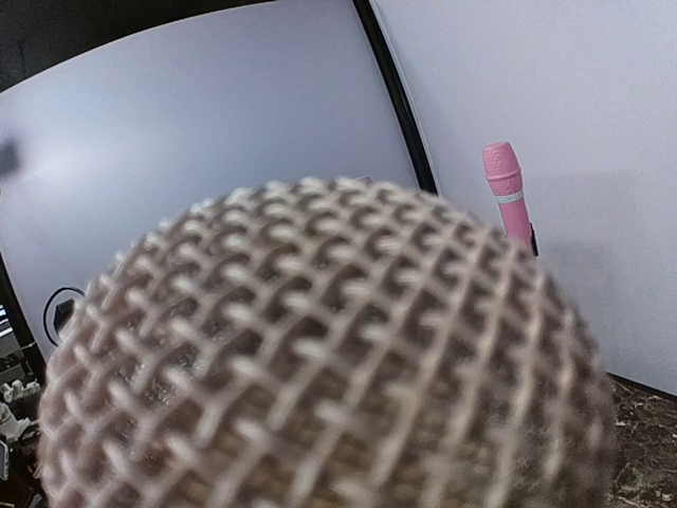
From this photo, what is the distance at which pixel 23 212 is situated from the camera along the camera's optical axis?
1.904 ft

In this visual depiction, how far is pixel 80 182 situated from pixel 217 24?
0.46m

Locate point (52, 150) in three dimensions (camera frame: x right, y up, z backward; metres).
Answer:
(-0.585, 0.221, -0.593)

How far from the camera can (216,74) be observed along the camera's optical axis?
69.9cm

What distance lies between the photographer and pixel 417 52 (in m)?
0.72

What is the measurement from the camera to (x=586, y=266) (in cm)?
51.8

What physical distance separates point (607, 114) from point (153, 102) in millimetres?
827

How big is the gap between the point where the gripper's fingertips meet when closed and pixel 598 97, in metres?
0.57

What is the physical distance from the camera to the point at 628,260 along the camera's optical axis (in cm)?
43.2

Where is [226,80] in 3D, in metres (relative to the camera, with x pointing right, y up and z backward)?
(-0.222, 0.379, -0.709)

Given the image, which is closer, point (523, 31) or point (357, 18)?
point (523, 31)

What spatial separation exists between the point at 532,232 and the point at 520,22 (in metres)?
0.35

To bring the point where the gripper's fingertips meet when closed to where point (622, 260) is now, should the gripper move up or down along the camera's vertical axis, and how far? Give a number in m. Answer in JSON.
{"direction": "up", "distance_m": 0.043}

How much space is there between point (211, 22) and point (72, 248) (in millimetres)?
581

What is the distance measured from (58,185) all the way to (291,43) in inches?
23.93

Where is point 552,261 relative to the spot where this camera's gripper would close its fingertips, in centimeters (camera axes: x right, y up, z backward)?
(41.9, 3.9, -49.8)

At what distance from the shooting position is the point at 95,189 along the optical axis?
2.089ft

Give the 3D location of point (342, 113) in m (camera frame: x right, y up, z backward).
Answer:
(0.032, 0.329, -0.804)

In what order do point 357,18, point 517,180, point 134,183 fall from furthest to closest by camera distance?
point 357,18, point 134,183, point 517,180

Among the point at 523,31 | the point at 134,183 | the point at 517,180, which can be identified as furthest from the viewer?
the point at 134,183

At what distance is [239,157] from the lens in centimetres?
73.5

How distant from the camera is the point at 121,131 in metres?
0.64

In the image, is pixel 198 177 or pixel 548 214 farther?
pixel 198 177

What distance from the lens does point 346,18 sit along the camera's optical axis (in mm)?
784

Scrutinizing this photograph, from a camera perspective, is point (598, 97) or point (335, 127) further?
point (335, 127)

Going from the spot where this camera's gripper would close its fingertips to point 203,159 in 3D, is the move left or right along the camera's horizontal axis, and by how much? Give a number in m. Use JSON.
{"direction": "left", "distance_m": 0.261}

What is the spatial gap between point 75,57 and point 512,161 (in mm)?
865
